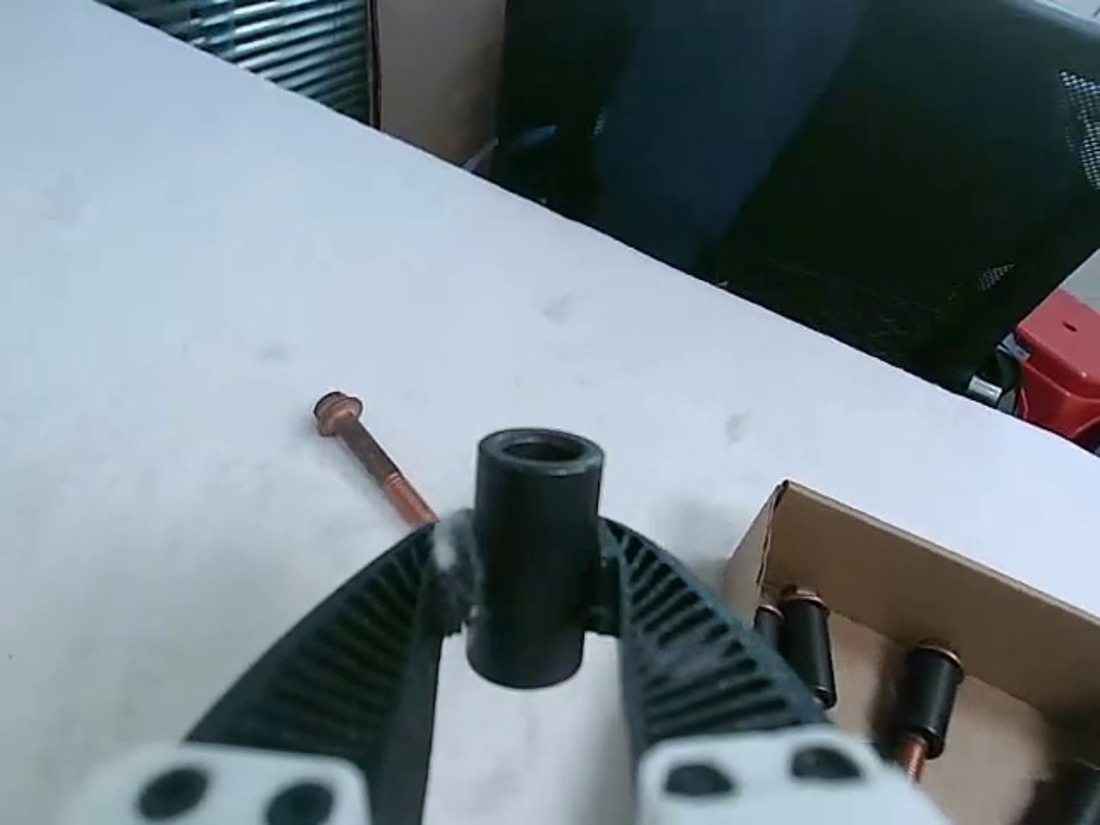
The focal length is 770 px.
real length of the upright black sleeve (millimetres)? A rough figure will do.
Approximately 42 millimetres

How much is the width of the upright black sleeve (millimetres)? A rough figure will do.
Approximately 20 millimetres

